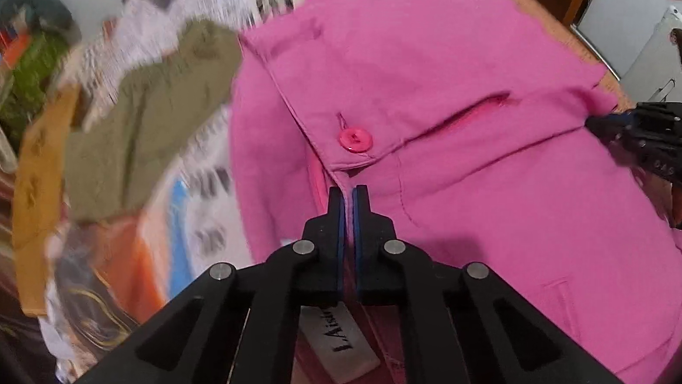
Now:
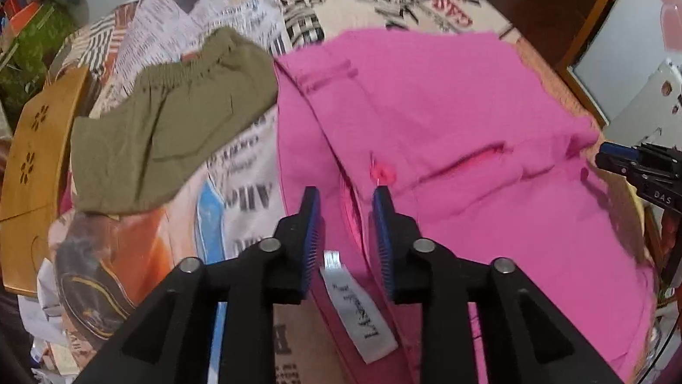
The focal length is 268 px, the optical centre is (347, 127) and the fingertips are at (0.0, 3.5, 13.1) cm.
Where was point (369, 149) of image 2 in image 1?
[337, 111]
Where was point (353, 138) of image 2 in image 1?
[319, 101]
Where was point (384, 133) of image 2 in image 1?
[356, 91]
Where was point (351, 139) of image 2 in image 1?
[316, 102]
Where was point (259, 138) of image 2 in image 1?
[225, 119]
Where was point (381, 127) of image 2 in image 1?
[353, 86]
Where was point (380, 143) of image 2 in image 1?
[352, 103]
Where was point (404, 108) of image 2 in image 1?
[380, 62]
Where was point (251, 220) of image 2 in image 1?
[212, 207]
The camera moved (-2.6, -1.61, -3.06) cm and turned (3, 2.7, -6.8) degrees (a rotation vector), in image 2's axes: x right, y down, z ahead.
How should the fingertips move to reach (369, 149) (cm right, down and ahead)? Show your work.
In image 1: (337, 111)
Lens distortion: small
Without the rotation = (337, 111) rotated by (-3, -2.7, 6.8) degrees = (326, 123)
Disparity in x = 326 - 369 = -43 px
Pixels from centre = 326 - 347 = -21 px
Depth = (focal length * move right - pixels from centre * move ahead) / disparity = (268 * (-2.6) - (-21) * (-3.06)) / (-43) = (-696.8 - 64.26) / (-43) = -761.06 / (-43) = 17.7 cm
Right of the camera = (x - centre x) * depth / focal length = (369 - 347) * 17.7 / 268 = 1.5 cm
Down from the camera = (y - centre y) * depth / focal length = (149 - 127) * 17.7 / 268 = 1.5 cm
Offset = (right, down, depth) - fingertips = (1.5, 1.5, 17.7) - (0.0, 3.5, 13.1) = (1.5, -2.0, 4.6) cm
Between the fingers? no
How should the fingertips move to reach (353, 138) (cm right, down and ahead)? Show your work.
In image 1: (319, 101)
Lens distortion: small
Without the rotation = (319, 101) rotated by (-3, -2.7, 6.8) degrees = (309, 111)
Disparity in x = 309 - 353 = -44 px
Pixels from centre = 309 - 347 = -38 px
Depth = (focal length * move right - pixels from centre * move ahead) / disparity = (268 * (-2.6) - (-38) * (-3.06)) / (-44) = (-696.8 - 116.28) / (-44) = -813.08 / (-44) = 18.5 cm
Right of the camera = (x - centre x) * depth / focal length = (353 - 347) * 18.5 / 268 = 0.4 cm
Down from the camera = (y - centre y) * depth / focal length = (138 - 127) * 18.5 / 268 = 0.8 cm
Offset = (right, down, depth) - fingertips = (0.4, 0.8, 18.5) - (0.0, 3.5, 13.1) = (0.4, -2.7, 5.4) cm
Between the fingers? no
